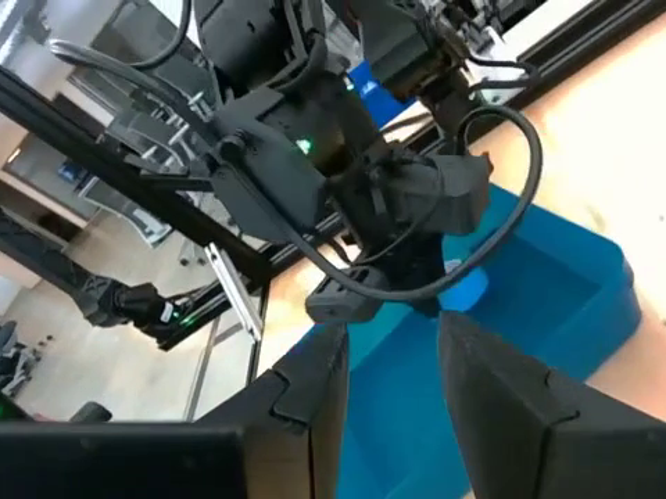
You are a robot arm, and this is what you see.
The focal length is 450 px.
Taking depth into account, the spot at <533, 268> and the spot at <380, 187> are 0.164 m apart.
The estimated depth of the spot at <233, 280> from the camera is 0.637 m.
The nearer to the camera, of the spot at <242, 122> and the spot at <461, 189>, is the spot at <242, 122>.
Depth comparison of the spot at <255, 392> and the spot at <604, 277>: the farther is the spot at <604, 277>.
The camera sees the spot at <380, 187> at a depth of 0.294 m.
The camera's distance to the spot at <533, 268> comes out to 0.368 m.
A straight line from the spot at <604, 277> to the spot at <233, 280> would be 0.468 m long.
